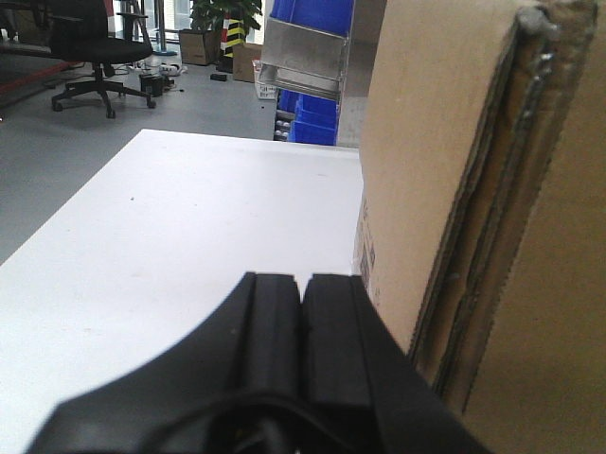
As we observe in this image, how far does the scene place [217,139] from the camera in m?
0.766

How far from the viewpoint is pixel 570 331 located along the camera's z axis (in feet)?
0.376

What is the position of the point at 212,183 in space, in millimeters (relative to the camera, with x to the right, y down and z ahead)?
(-105, -30, 621)

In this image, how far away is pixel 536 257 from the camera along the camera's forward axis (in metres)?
0.110

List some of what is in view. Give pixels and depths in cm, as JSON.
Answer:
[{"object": "table", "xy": [170, 247], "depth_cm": 47.8}, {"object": "box", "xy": [427, 189], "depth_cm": 13.1}]

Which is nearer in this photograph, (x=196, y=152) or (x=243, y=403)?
(x=243, y=403)

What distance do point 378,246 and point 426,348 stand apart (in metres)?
0.087

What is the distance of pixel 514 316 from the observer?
114 millimetres

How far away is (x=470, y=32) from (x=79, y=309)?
0.368 m

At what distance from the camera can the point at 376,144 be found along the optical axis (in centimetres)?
25.0

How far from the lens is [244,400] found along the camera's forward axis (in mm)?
68

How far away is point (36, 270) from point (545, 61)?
0.441 m

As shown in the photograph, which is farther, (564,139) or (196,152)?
(196,152)

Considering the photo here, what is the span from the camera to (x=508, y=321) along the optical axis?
11.4 centimetres

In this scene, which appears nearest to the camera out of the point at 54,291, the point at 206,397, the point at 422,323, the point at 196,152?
the point at 206,397

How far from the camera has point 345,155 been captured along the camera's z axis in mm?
738

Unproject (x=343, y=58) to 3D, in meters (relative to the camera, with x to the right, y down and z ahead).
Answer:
(0.081, -0.236, 0.745)

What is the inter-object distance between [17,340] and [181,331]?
118 mm
